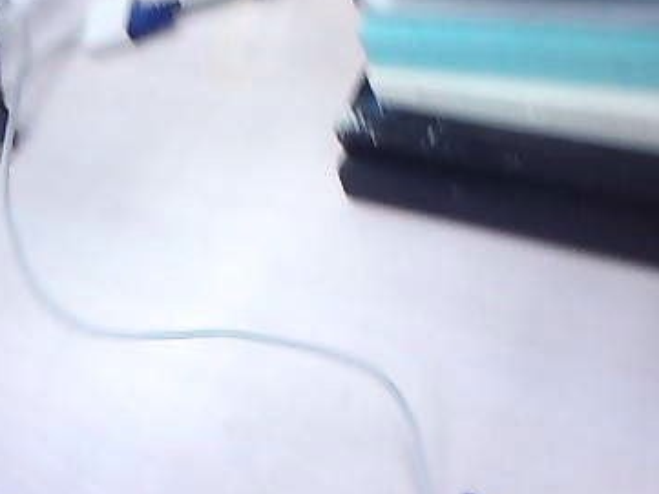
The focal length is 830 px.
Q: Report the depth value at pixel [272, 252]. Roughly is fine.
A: 0.47 meters.
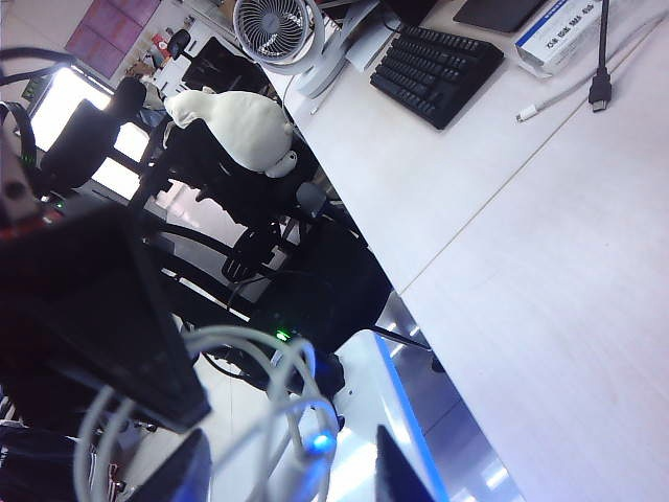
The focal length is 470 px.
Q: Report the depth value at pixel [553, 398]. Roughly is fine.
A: 0.38 meters.
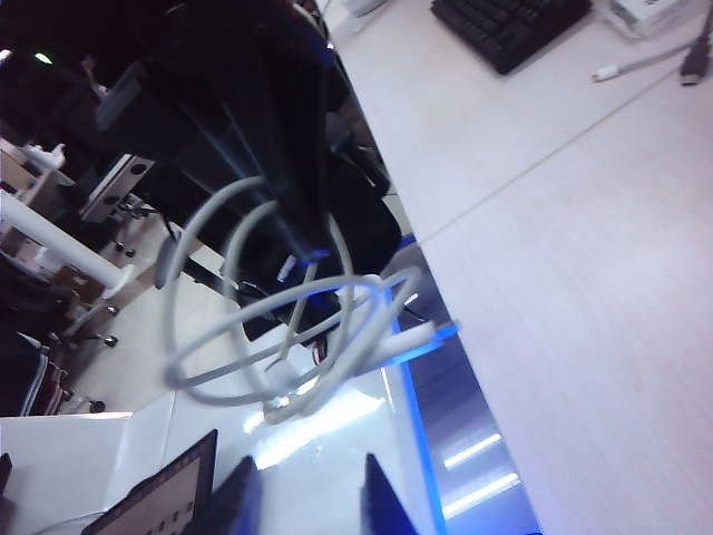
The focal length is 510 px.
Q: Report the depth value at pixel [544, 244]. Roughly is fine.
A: 0.46 meters.
